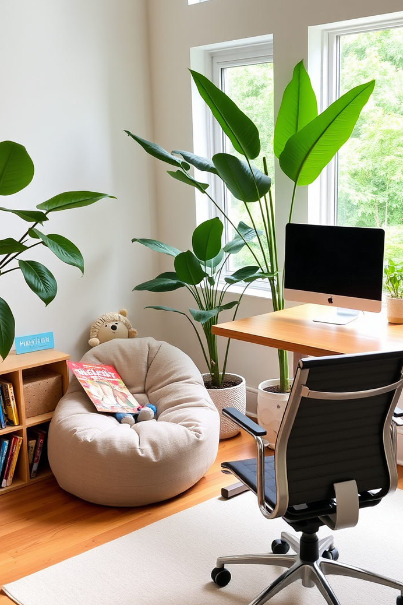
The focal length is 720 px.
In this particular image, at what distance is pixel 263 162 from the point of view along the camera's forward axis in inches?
150

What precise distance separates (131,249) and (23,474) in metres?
1.52

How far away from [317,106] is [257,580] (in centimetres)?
218

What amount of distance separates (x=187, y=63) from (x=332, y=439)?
2800mm

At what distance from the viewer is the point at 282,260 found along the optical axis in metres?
3.92

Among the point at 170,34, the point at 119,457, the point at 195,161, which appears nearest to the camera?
the point at 119,457

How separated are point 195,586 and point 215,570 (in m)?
0.09

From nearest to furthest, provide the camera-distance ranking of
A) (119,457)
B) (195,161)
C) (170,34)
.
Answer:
(119,457) → (195,161) → (170,34)

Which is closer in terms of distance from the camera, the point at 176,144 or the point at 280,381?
the point at 280,381

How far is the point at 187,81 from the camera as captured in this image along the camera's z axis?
4.21m

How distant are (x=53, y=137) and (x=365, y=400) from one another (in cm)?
251

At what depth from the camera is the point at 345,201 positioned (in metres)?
3.74

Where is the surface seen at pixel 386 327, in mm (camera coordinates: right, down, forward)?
(794, 106, 3036)

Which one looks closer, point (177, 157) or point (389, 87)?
point (389, 87)

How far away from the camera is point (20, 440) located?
345 centimetres

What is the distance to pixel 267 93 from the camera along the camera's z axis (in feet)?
13.2

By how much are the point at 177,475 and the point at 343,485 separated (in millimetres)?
1172

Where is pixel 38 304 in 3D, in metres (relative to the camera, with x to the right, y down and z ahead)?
(-0.89, 0.01, 3.96)

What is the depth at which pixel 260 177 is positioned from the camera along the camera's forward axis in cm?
349

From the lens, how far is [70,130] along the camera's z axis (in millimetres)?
3998

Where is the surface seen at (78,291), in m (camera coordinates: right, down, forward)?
(-0.70, -0.06, 4.14)

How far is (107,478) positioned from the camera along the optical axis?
310cm
